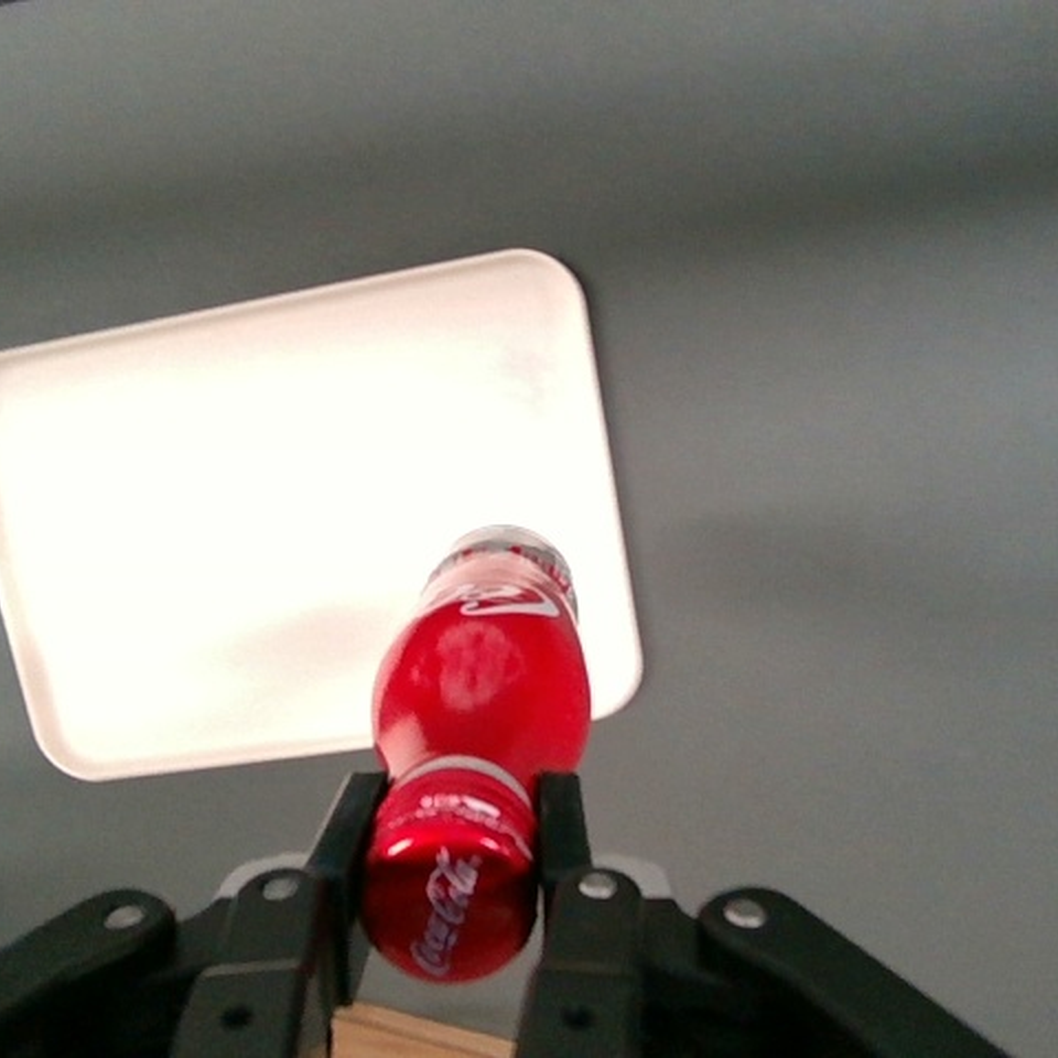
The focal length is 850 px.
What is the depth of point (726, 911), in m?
0.103
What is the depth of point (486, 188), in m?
0.458
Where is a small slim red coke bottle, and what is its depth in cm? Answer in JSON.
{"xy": [481, 704], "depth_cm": 16.9}
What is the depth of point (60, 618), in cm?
51.9
